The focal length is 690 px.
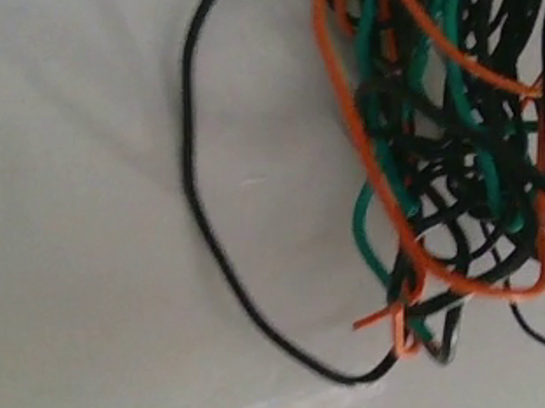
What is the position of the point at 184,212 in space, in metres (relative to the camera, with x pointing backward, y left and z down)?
(-0.147, 0.018, 0.002)

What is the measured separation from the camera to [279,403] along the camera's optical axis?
0.515ft

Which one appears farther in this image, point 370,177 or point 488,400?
point 488,400

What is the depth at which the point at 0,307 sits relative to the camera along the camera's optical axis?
13.3 centimetres

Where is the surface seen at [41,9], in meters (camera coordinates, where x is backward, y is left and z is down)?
(-0.135, 0.043, -0.036)

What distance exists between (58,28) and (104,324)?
2.28 inches

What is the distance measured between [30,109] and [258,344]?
67 mm

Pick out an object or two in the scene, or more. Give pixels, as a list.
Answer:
- cables (477,121)

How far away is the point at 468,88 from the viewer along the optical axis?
5.60 inches

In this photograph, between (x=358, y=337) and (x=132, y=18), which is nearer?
(x=132, y=18)

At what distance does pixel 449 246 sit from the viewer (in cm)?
17.3

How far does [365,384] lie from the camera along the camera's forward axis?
6.46 inches

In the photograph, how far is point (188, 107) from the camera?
0.474 feet

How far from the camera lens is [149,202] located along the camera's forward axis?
0.472ft

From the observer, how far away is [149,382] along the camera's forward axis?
0.475 ft

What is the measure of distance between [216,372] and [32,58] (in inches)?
2.88

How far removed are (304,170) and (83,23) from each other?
55 mm
